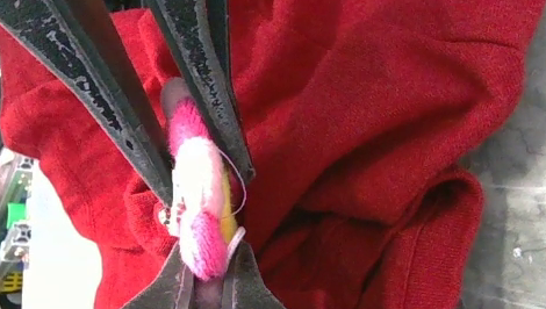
range to point (88, 218) = 35.9 cm
point (430, 205) depth value = 14.0 cm
measured depth of point (155, 307) = 8.9 cm
point (284, 196) range from camera = 15.0 cm
point (51, 285) camera range = 57.6 cm
point (107, 74) or point (360, 177) nearer camera = point (107, 74)
